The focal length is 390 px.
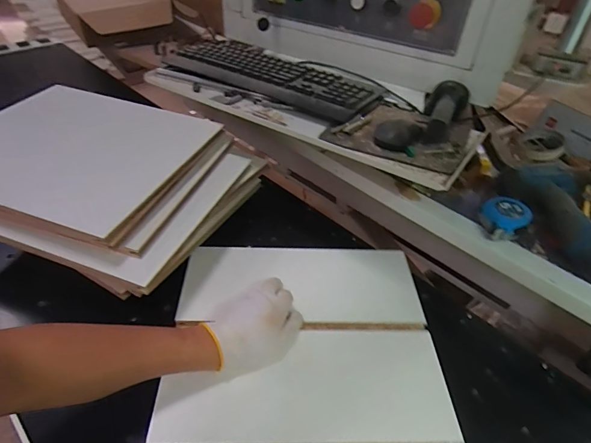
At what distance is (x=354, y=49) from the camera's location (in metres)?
0.763

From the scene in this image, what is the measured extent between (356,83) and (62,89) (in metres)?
0.659

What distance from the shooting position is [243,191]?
75.8 centimetres

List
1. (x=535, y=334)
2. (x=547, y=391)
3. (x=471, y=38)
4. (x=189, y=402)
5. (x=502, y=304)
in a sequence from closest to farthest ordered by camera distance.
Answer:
(x=189, y=402) < (x=547, y=391) < (x=471, y=38) < (x=535, y=334) < (x=502, y=304)

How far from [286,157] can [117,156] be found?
500mm

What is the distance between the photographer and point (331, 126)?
0.654 m

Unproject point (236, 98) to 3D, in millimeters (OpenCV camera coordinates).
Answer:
(-111, -231, 733)

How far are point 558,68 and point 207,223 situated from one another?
62.5 cm

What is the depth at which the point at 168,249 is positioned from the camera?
55.5cm

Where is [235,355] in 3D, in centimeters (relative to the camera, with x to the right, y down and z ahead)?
(-8.2, 18.4, 53.7)

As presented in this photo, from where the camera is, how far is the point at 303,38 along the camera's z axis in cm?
85.7

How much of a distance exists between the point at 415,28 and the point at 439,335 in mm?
510

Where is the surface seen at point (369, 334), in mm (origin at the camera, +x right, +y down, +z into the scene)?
(114, 176, 607)

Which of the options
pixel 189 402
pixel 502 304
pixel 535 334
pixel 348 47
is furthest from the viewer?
pixel 502 304

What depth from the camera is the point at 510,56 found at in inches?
24.57

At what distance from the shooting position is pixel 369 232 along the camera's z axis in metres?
1.251

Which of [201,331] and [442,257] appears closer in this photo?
[201,331]

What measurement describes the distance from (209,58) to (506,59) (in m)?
0.576

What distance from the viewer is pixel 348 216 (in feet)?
4.104

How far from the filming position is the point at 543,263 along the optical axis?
576mm

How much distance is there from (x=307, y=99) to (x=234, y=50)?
32.3cm

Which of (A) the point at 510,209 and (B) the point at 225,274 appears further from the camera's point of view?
(B) the point at 225,274

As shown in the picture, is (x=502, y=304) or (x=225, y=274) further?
(x=502, y=304)
